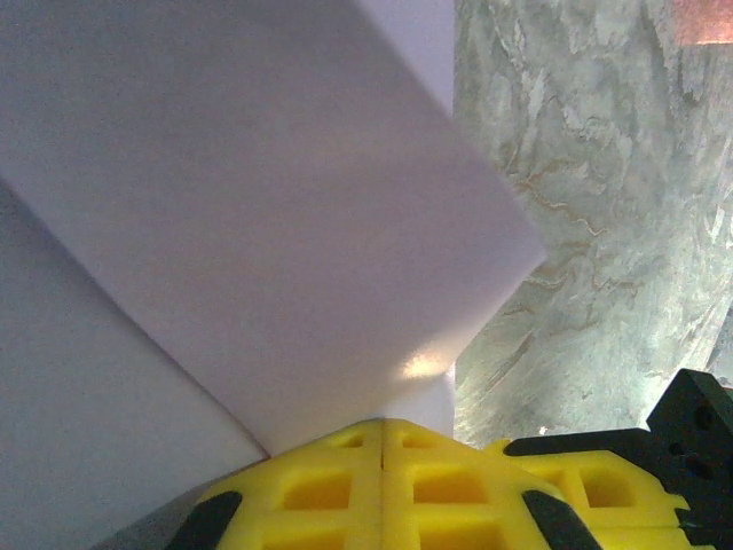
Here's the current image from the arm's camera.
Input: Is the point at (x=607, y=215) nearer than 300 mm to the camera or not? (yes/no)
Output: yes
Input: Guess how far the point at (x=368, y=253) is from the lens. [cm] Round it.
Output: I'd say 7 cm.
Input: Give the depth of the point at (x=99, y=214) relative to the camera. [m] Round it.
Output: The point at (x=99, y=214) sits about 0.05 m away.
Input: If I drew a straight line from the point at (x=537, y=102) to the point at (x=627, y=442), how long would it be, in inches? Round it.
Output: Straight line: 3 in.
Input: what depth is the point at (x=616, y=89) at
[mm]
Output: About 120 mm from the camera.
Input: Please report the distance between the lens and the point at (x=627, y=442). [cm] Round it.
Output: It's about 11 cm away.
